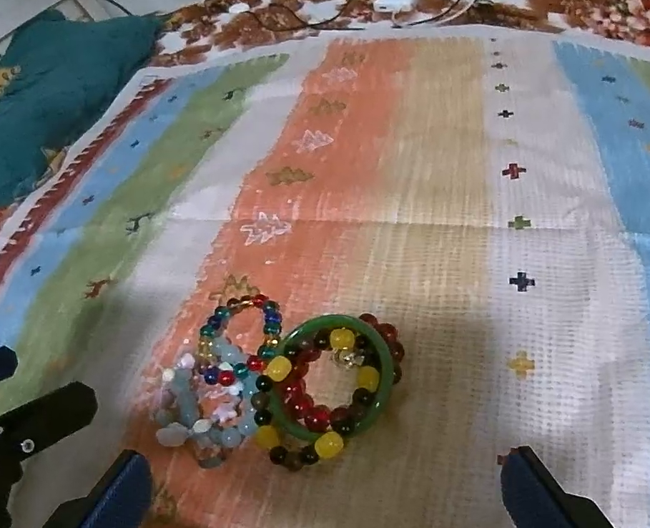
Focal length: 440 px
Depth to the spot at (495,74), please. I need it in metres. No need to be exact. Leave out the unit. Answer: 0.46
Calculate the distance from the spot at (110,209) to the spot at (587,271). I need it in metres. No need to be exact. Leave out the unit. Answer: 0.45
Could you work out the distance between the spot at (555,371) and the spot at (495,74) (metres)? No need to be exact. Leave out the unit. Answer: 0.39
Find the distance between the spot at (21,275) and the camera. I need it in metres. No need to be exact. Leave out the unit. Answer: 0.41
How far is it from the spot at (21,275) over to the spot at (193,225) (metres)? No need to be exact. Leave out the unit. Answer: 0.23
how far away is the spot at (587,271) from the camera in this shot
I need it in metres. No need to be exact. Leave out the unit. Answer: 0.25
